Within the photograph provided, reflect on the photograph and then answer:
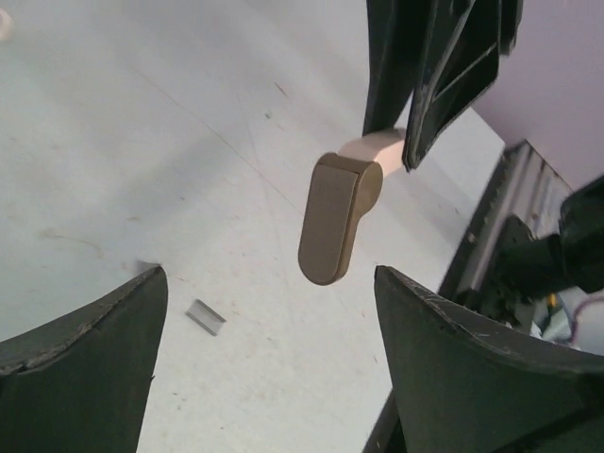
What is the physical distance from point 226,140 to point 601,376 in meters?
0.35

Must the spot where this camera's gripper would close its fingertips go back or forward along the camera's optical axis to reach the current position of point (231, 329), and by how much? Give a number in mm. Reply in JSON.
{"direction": "forward", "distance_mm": 143}

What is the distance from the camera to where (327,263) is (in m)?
0.20

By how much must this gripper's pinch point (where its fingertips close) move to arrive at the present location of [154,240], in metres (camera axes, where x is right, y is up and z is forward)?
(-0.097, 0.008, 0.142)

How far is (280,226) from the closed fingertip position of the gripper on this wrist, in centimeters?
21.0

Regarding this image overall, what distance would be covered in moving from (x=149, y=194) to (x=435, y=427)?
26.7 cm

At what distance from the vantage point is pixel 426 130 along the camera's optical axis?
0.732ft

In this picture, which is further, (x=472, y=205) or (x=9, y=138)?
(x=472, y=205)

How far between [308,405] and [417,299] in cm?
22.1

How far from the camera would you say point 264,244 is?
340 mm

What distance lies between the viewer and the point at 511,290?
0.47 metres

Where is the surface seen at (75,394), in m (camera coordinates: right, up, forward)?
(-0.045, -0.033, 0.077)

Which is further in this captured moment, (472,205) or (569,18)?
(569,18)

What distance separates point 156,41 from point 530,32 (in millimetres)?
542

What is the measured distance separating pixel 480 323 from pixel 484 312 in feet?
1.24

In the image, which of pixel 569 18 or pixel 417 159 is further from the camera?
pixel 569 18

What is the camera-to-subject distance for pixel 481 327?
90mm

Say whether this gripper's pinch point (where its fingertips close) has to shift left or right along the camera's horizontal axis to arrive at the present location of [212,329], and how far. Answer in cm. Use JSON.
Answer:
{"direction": "left", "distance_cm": 5.2}

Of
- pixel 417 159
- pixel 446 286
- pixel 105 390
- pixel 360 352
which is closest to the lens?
pixel 105 390

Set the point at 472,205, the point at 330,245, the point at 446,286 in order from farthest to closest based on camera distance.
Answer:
the point at 472,205 → the point at 446,286 → the point at 330,245

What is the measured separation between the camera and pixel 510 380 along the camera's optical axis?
0.215 feet

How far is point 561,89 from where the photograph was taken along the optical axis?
0.64m

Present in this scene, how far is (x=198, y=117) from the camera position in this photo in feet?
1.20

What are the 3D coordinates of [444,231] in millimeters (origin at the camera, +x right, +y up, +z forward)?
(164, -6, 478)

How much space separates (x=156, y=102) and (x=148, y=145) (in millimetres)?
49

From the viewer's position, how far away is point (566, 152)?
68.5 cm

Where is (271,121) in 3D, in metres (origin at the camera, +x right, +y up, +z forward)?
(-0.032, 0.107, 0.411)
